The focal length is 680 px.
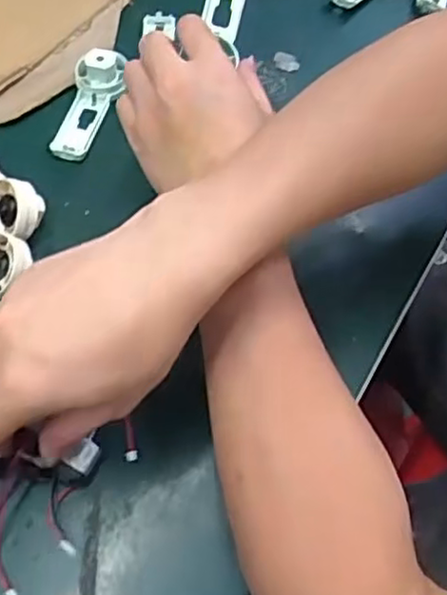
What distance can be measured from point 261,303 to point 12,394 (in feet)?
0.409

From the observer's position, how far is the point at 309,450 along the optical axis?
323 mm

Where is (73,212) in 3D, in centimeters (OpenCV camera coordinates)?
(-10.0, -5.7, 45.4)

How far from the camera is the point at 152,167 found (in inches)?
15.02

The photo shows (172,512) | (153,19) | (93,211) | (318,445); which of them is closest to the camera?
(318,445)

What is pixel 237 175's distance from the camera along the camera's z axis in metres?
0.304

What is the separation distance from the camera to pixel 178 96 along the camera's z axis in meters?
0.368

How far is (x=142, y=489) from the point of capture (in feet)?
1.224

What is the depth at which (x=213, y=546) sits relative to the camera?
36.1cm

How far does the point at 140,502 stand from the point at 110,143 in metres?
0.249

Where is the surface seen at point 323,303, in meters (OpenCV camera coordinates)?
(0.078, 0.004, 0.538)

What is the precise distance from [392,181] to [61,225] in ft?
0.731

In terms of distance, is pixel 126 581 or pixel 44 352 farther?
pixel 126 581

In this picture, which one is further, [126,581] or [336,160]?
[126,581]

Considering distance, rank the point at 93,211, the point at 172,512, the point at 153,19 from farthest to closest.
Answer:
the point at 153,19, the point at 93,211, the point at 172,512

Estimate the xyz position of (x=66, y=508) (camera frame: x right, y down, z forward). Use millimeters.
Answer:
(-82, 109, 369)

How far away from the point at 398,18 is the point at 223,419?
0.395m

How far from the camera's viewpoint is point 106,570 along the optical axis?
1.168 ft

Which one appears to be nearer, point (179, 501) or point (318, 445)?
point (318, 445)

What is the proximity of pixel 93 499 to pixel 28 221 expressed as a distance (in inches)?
6.74

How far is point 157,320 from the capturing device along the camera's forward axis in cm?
28.6

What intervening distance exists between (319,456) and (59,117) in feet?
1.011

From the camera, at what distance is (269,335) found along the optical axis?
0.339 metres
